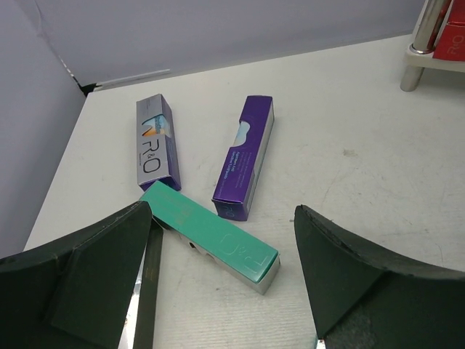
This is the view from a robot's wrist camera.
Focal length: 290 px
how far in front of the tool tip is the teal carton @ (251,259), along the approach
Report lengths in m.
Around 0.038 m forward.

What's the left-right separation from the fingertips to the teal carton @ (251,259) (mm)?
Something like 25 mm right.

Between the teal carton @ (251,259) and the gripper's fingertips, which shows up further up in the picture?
In the picture, the gripper's fingertips appear further up.

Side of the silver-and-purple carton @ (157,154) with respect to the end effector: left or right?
Going by the photo, left.

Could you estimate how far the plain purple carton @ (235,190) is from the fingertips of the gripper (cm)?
19.3 cm, roughly.

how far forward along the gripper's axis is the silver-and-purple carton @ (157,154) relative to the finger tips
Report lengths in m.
Roughly 0.205 m ahead of the tips.

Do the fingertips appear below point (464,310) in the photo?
No.

